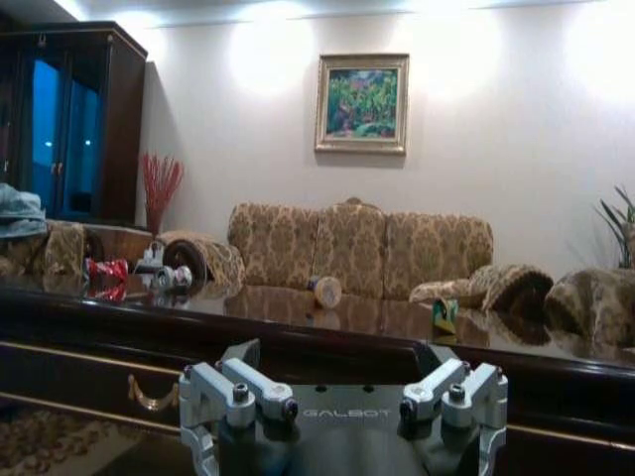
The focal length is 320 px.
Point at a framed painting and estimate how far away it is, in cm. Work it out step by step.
Pixel: (362, 93)
Edge pixels: (318, 101), (407, 104)
Size in the image = √((407 - 318)² + (104 - 101)²) = 89 px
Real size ≈ 75.3 cm
Distance = focal length · real size / size in the image = 320 · 75.3 / 89 = 270.7 cm
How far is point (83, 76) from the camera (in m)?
2.824
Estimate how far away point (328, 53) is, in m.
2.807
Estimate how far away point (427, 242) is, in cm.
224.4
